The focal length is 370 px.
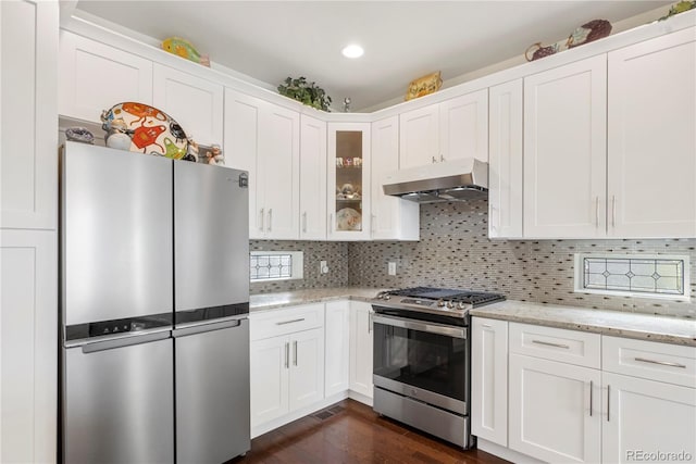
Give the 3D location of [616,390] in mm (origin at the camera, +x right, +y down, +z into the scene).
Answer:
(1300, 770, 1789)

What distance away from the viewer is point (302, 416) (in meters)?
2.74

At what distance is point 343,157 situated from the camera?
326cm

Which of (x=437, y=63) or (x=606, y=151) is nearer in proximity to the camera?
(x=606, y=151)

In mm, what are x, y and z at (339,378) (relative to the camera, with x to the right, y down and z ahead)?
(-65, 1167, 2934)

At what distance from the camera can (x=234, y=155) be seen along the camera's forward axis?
8.41 ft

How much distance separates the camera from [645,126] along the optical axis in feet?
6.33

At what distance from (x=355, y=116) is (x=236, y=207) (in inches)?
61.1

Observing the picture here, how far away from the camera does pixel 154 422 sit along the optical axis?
69.6 inches

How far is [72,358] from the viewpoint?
60.4 inches

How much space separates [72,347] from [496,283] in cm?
257

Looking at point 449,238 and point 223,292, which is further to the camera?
point 449,238

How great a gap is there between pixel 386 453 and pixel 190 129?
236 centimetres

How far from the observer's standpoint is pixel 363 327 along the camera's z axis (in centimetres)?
289

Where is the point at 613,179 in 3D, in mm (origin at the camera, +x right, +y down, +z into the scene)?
(1458, -286, 2023)

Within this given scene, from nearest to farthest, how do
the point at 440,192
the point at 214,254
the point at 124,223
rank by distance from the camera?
the point at 124,223 → the point at 214,254 → the point at 440,192

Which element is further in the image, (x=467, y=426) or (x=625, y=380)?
(x=467, y=426)

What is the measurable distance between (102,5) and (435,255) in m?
2.84

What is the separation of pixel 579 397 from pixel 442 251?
1.44 m

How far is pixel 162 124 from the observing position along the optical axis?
81.3 inches

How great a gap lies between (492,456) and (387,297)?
1160 mm

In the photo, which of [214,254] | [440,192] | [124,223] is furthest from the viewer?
[440,192]

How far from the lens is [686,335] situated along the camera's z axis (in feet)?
5.37
